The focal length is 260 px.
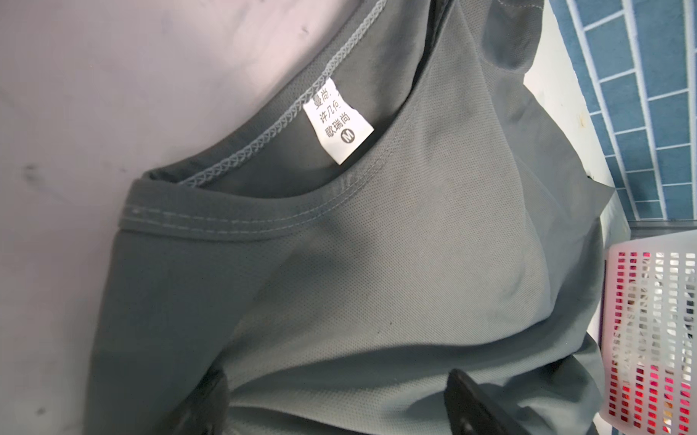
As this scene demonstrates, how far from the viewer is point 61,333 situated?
6.8cm

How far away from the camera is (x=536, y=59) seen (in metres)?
0.287

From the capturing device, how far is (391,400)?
127mm

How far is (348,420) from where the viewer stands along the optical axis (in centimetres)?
11.4

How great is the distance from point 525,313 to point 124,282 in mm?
268

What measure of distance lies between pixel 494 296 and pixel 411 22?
0.555 feet

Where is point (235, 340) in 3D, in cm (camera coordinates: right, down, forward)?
(-4.3, 4.4, 9.3)

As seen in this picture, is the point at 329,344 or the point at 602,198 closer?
the point at 329,344

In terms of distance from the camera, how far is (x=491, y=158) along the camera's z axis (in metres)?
0.168

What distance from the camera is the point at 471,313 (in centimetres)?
17.2

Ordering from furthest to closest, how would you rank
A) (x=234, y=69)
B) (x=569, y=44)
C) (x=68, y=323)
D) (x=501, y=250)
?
(x=569, y=44) > (x=501, y=250) > (x=234, y=69) > (x=68, y=323)

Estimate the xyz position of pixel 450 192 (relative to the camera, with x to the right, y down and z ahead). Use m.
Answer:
(0.058, -0.013, 0.152)

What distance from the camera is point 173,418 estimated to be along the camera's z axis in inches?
2.56

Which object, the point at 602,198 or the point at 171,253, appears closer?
the point at 171,253

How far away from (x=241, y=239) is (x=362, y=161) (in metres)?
0.061

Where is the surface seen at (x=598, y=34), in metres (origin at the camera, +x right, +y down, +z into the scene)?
(0.318, -0.217, 0.361)

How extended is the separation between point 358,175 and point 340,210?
1.7 centimetres

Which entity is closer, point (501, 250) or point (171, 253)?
point (171, 253)

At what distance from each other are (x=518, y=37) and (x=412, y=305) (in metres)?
0.203

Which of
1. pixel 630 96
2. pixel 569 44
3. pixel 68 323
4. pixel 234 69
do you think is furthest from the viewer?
pixel 630 96

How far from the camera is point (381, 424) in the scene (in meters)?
0.125

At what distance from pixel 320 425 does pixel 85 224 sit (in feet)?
0.383

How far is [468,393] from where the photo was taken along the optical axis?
0.077 meters
